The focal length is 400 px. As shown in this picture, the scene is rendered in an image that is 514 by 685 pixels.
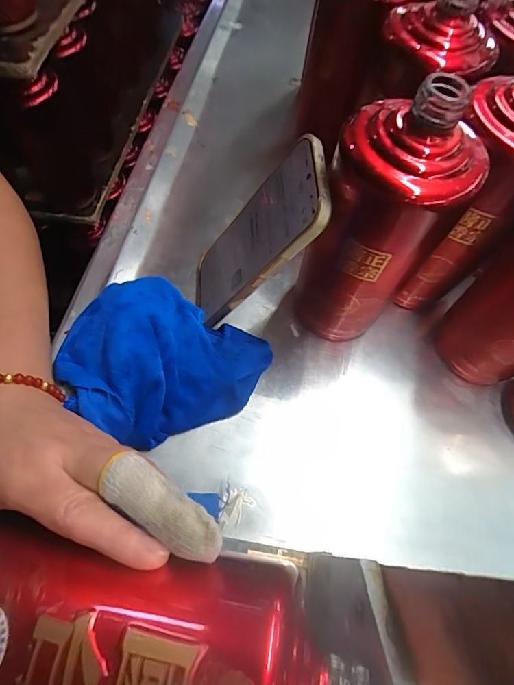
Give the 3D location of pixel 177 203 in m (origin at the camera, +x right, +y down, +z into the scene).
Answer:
(-0.080, -0.141, 0.406)

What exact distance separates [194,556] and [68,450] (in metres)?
0.086

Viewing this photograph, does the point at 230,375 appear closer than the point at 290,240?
No

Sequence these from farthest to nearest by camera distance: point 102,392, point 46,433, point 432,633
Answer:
point 102,392 > point 46,433 > point 432,633

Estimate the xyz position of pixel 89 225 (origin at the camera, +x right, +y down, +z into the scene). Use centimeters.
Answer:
(-24.6, -17.2, 58.9)

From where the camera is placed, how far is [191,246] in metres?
0.385

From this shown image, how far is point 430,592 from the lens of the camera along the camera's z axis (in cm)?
15.0

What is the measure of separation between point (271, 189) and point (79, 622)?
0.268 m

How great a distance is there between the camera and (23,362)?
26.3 centimetres

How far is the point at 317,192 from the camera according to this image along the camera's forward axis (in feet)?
0.774

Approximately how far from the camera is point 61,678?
0.470ft

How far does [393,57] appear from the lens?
0.955 ft

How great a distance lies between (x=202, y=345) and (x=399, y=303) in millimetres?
192

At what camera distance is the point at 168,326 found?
0.308m

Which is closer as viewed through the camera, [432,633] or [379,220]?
[432,633]

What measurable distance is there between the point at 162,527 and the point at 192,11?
0.952 metres

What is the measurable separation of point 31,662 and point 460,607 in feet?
0.502

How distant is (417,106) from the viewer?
21.2 cm

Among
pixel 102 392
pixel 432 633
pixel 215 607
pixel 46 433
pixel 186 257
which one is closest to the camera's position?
pixel 432 633

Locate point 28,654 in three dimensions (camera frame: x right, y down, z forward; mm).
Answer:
(-84, 115, 148)

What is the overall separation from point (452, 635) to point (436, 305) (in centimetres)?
30.1

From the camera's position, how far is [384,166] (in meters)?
0.212

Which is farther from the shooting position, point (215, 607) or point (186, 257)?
point (186, 257)
